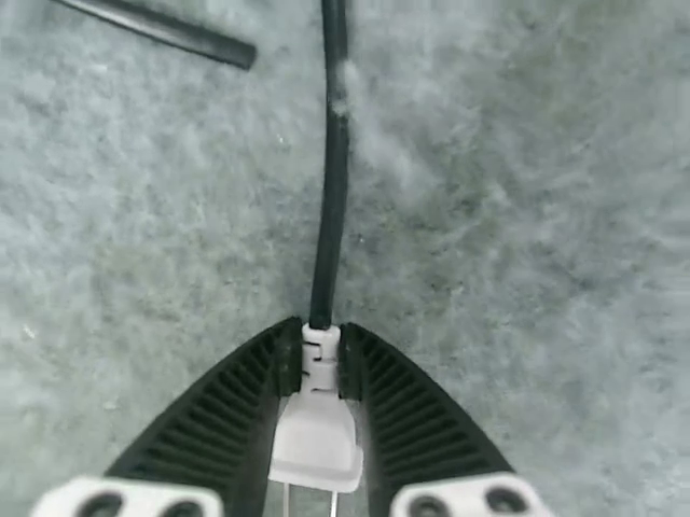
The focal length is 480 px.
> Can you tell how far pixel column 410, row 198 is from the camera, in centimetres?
12 cm, roughly.
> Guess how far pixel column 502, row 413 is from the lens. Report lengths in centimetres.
About 14 cm from the camera.
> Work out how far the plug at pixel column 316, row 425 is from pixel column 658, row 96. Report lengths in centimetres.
~12 cm
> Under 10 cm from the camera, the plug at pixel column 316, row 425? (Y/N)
N
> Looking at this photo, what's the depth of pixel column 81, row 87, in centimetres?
Somewhere near 11 cm.
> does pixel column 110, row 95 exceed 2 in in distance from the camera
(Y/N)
Y
